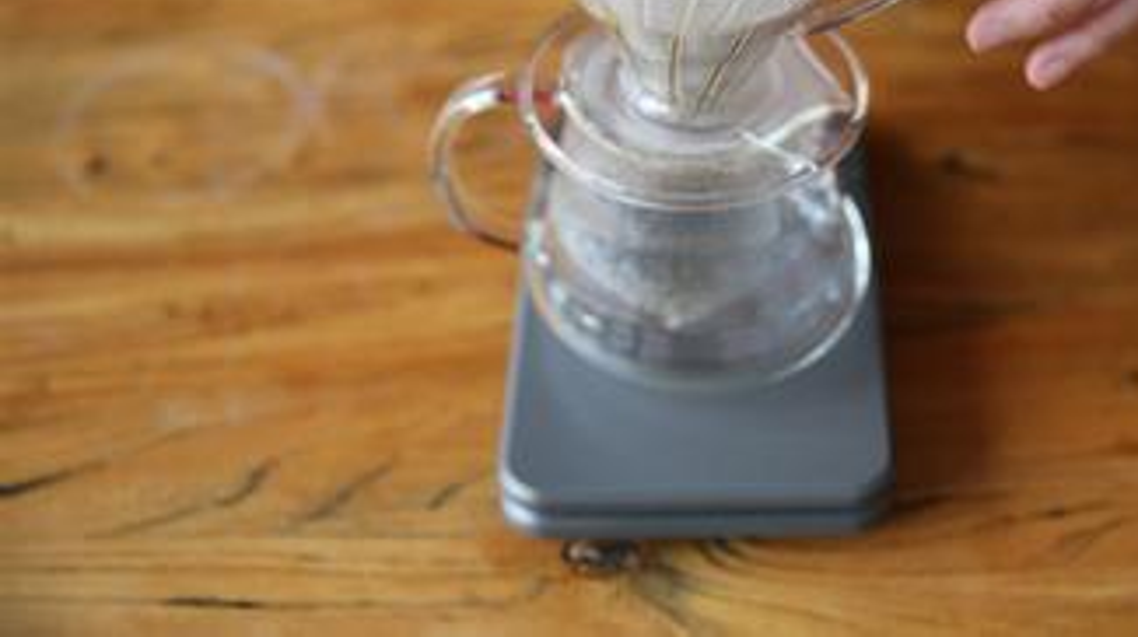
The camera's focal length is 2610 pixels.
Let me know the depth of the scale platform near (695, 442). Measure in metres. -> about 0.811 metres
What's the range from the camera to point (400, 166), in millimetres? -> about 913 millimetres
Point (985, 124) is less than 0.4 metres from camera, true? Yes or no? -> no
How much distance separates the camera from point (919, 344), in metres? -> about 0.866 metres
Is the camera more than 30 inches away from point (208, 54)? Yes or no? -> yes
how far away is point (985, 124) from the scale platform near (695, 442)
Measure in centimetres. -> about 19.4 centimetres
